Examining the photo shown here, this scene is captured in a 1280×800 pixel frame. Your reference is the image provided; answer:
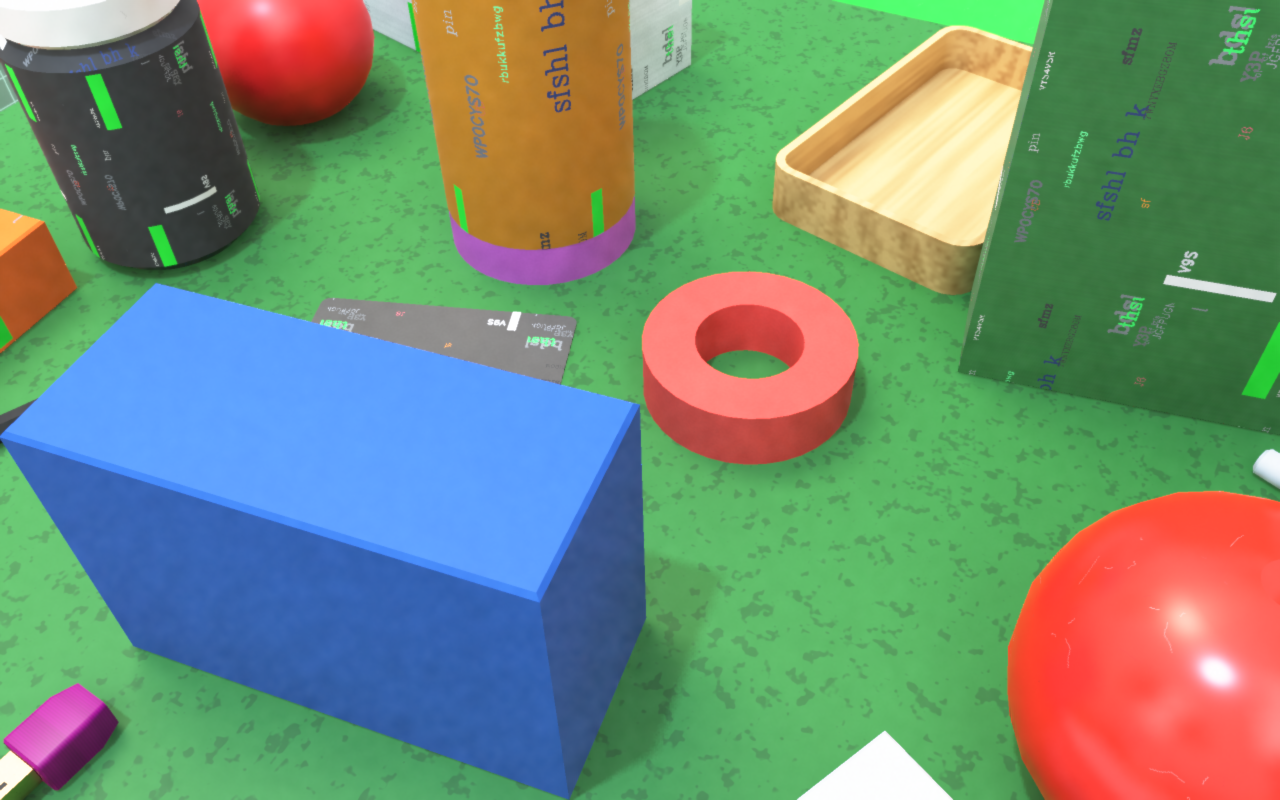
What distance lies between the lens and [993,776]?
0.830 feet

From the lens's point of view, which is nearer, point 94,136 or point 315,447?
point 315,447

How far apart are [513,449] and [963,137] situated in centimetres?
27.9

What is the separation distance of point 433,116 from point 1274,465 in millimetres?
265

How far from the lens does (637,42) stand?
440mm

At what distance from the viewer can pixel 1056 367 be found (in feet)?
1.080

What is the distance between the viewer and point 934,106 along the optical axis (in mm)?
442

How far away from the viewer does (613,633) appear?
252 millimetres

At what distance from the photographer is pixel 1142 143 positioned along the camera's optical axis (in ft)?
0.898

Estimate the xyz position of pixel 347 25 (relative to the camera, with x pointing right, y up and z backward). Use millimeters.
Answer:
(-109, 139, -416)

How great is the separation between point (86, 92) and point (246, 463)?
17.6cm

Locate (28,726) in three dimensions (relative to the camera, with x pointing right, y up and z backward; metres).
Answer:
(-0.138, -0.074, -0.253)

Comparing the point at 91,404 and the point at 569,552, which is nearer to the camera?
the point at 569,552

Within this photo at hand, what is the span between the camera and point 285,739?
0.862ft

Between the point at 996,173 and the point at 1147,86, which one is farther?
the point at 996,173

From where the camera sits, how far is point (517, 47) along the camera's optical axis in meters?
0.314

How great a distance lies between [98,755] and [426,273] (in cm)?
18.2
